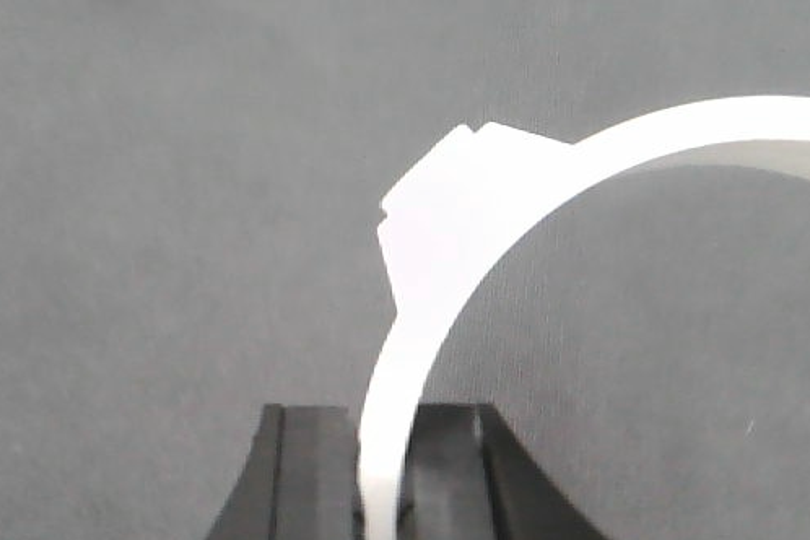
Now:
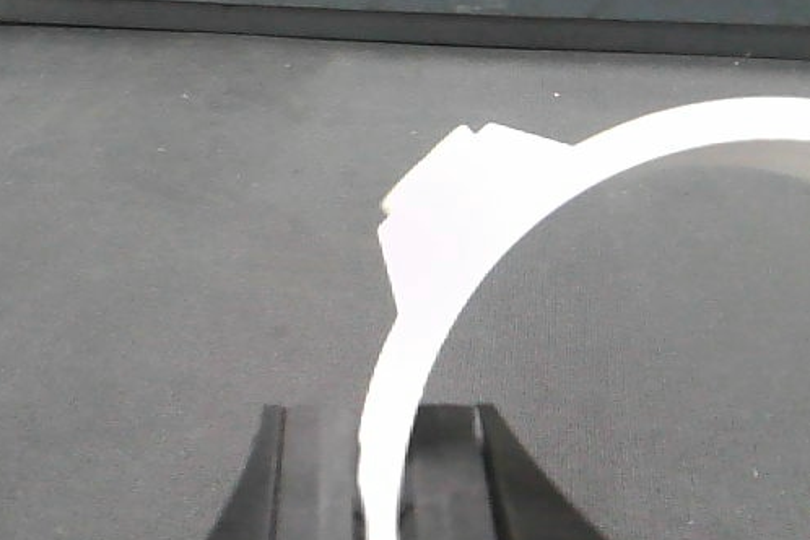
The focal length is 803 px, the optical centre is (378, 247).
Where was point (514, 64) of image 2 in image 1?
out of view
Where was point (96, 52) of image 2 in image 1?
out of view
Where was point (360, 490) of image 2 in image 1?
moved
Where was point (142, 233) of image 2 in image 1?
[98, 62]
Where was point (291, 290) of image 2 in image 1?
[275, 131]
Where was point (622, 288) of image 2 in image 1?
hidden
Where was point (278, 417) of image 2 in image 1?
on the gripper
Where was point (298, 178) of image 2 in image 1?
out of view
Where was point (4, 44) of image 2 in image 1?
out of view
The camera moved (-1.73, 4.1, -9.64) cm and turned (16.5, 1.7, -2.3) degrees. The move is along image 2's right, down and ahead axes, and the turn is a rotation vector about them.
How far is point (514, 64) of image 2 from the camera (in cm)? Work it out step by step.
Same point in image 1: out of view, so can't triangulate
Depth ~ 97.6 cm
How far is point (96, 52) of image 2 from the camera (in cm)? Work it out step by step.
Same point in image 1: out of view, so can't triangulate
Depth ~ 105.1 cm
